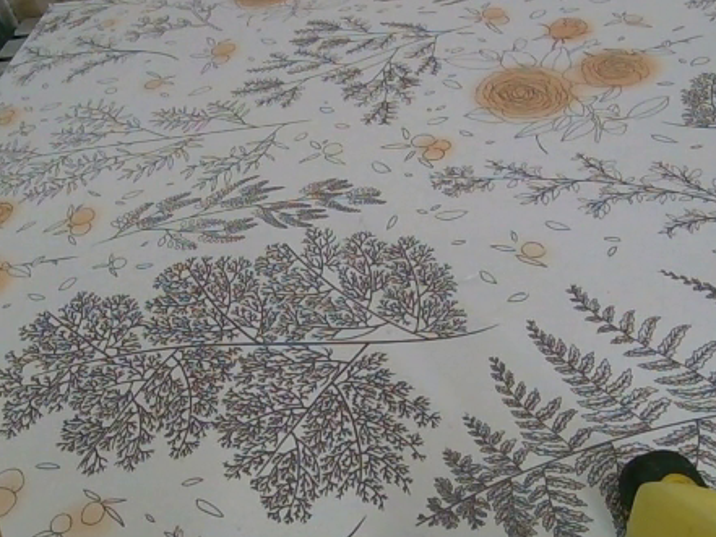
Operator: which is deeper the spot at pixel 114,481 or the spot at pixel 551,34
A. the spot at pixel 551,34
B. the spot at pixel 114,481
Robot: A. the spot at pixel 551,34
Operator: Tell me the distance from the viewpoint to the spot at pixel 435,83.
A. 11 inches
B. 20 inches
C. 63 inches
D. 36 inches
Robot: A. 11 inches
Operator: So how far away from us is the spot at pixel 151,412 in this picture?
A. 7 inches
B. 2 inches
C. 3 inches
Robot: A. 7 inches
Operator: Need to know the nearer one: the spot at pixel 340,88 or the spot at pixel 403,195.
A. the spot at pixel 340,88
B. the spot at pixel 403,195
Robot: B. the spot at pixel 403,195
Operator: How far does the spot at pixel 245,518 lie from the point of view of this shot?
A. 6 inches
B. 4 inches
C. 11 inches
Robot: A. 6 inches
